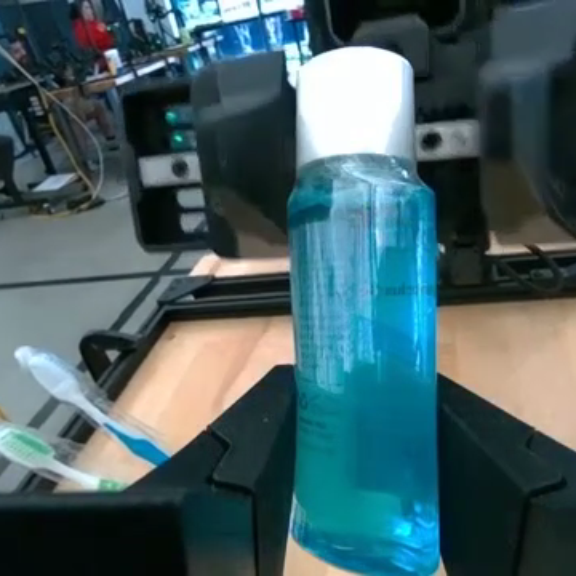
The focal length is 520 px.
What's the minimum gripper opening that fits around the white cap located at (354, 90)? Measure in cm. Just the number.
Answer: 2.1
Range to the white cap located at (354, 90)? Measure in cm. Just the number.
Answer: 9.2
